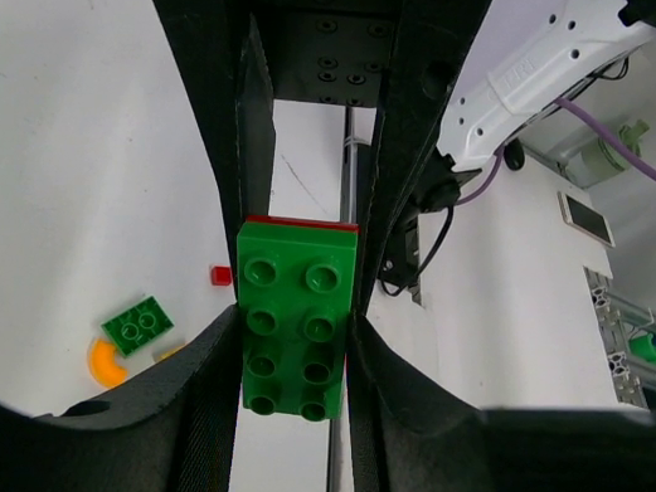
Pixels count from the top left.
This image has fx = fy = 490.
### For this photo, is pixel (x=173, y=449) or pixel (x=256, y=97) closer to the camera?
pixel (x=173, y=449)

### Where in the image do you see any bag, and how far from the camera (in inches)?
can't see any bag

